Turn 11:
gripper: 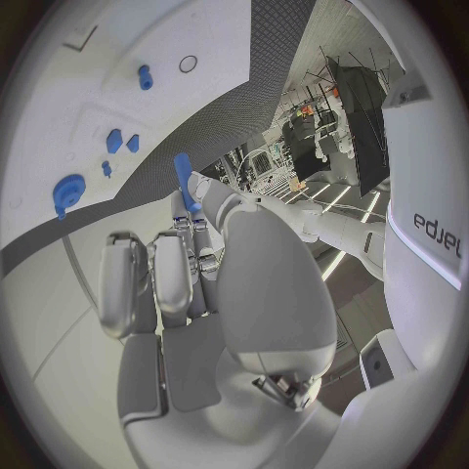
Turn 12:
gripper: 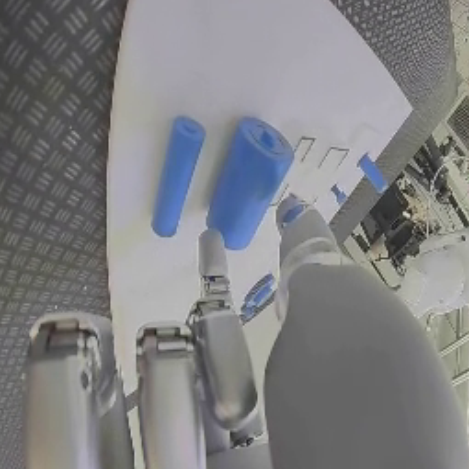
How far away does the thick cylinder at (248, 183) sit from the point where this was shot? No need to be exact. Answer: 13 cm
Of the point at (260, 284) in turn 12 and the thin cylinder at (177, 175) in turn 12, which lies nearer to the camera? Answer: the thin cylinder at (177, 175) in turn 12
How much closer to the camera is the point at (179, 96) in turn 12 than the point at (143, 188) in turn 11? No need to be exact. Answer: 27 cm
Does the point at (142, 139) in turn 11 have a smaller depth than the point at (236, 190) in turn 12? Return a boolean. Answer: false
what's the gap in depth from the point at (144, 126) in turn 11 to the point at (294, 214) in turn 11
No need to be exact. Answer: 22 cm
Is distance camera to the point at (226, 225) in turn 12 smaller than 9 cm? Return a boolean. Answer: false
